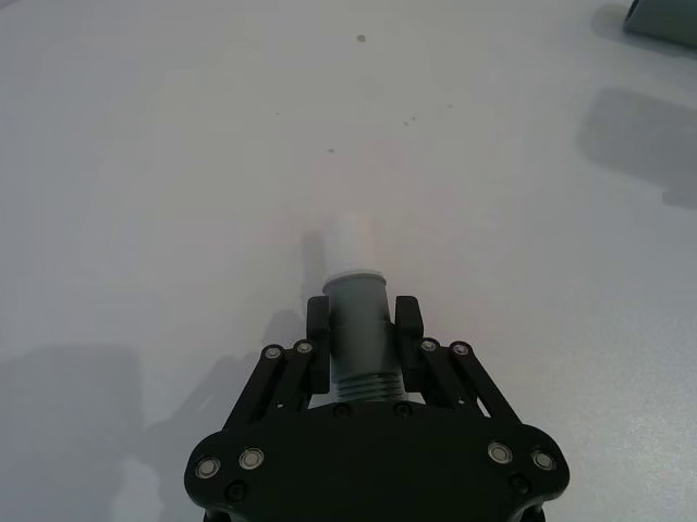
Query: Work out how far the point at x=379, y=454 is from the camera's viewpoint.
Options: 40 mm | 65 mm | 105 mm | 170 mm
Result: 105 mm
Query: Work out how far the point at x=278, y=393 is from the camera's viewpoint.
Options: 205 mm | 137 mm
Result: 137 mm
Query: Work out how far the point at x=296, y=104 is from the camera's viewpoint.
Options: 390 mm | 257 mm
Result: 257 mm
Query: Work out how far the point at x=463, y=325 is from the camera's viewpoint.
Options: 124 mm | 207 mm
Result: 207 mm
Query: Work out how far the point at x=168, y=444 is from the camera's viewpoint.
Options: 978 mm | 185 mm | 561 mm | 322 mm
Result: 185 mm
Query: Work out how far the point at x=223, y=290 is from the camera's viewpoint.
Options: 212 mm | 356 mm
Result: 212 mm
